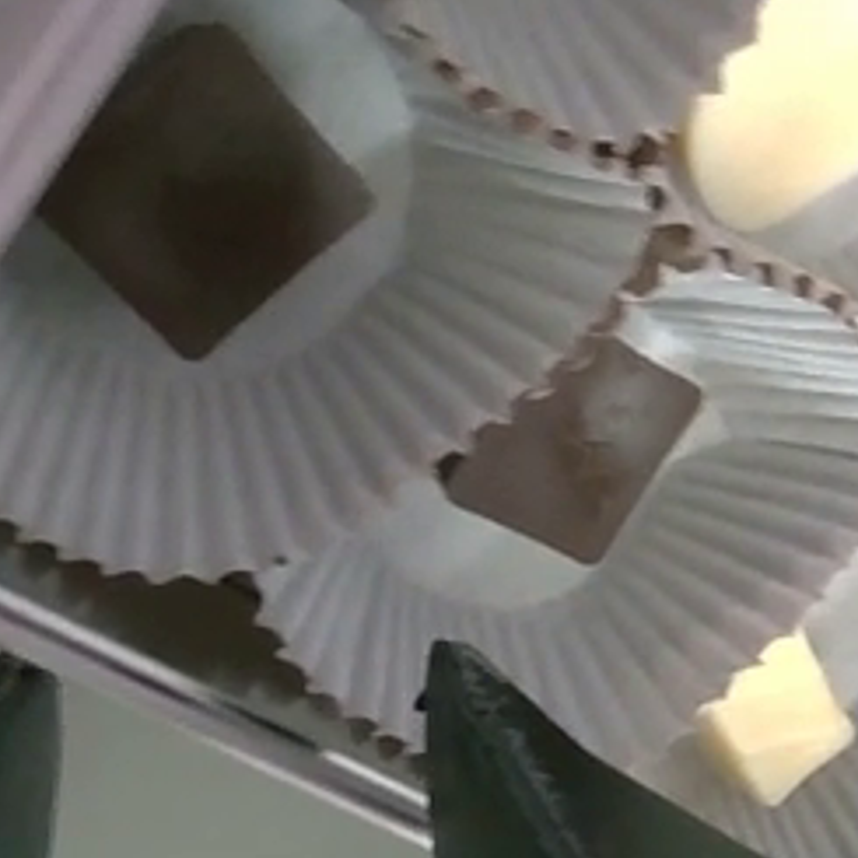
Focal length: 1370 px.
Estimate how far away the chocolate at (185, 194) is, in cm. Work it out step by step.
Real size ≈ 2.8 cm
Edge pixels: (98, 271), (290, 102)
Size in pixels = √((290 - 98)² + (271 - 102)²) = 256 px
Distance = focal length · real size / size in pixels = 1370 · 2.8 / 256 = 15.0 cm
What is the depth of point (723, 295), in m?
0.16
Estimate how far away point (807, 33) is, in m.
0.15
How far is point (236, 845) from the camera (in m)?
0.22
